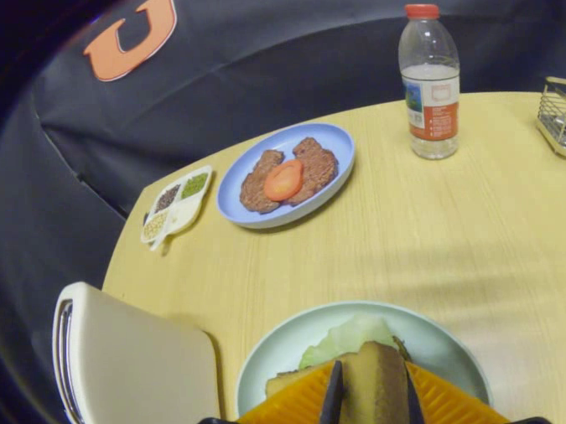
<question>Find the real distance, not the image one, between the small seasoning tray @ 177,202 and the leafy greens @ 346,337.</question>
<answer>roughly 39.6 cm</answer>
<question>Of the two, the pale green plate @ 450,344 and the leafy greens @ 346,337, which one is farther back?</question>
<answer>The leafy greens lies farther out.</answer>
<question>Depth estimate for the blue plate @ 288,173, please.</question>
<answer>Its depth is about 35.4 cm.</answer>
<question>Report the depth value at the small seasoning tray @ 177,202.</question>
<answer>Somewhere near 46.5 cm.</answer>
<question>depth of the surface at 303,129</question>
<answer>Roughly 42.4 cm from the viewpoint.</answer>
